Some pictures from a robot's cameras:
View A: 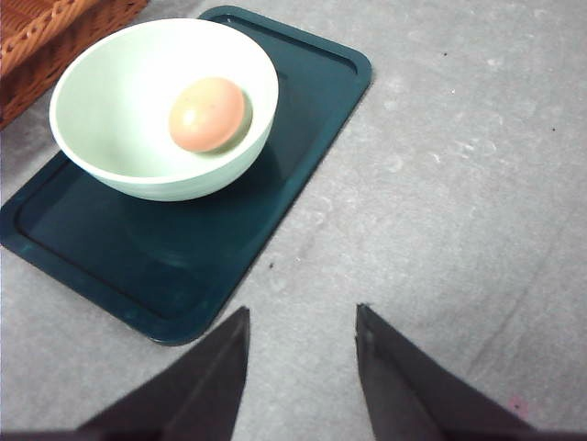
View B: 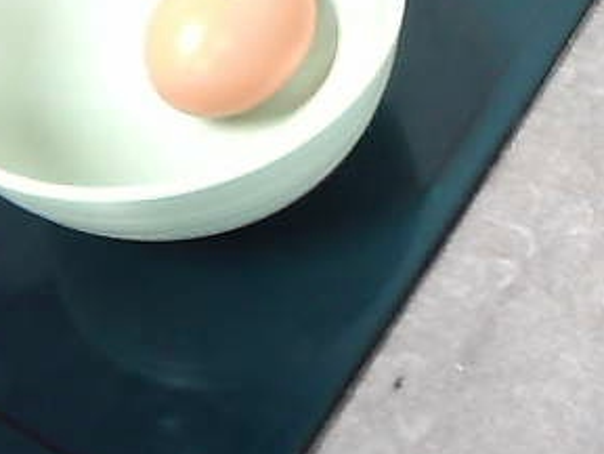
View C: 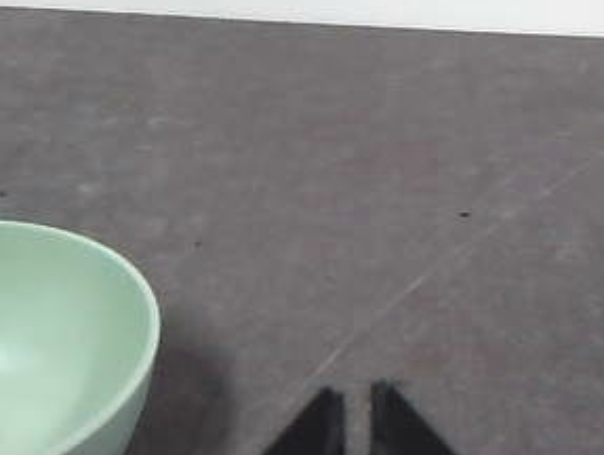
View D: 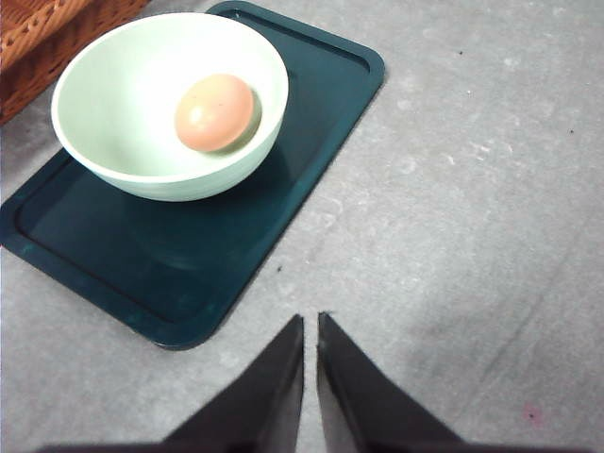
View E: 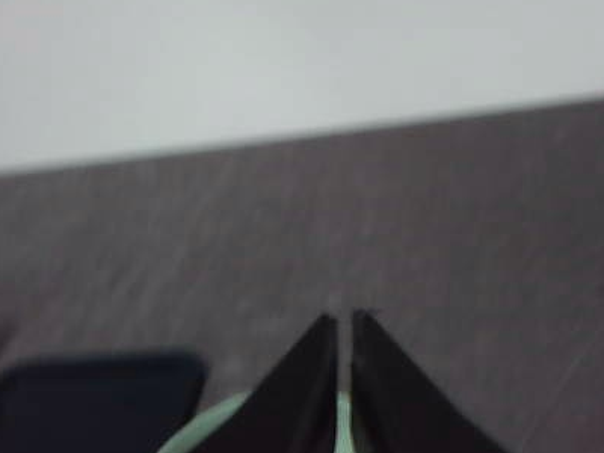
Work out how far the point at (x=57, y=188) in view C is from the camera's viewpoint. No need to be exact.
approximately 48 centimetres
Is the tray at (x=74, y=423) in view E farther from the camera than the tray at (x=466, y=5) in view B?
yep
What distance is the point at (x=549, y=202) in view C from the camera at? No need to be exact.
approximately 48 centimetres
